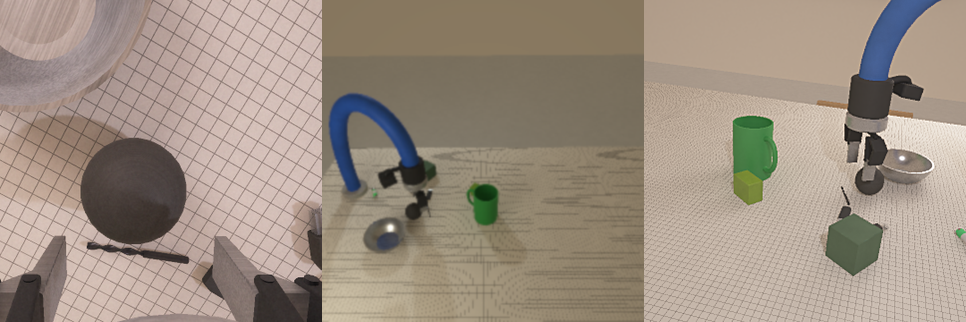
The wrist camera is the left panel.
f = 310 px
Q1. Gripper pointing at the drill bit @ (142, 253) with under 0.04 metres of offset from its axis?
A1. Yes.

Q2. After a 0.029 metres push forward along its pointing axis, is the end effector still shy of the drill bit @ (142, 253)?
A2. Yes.

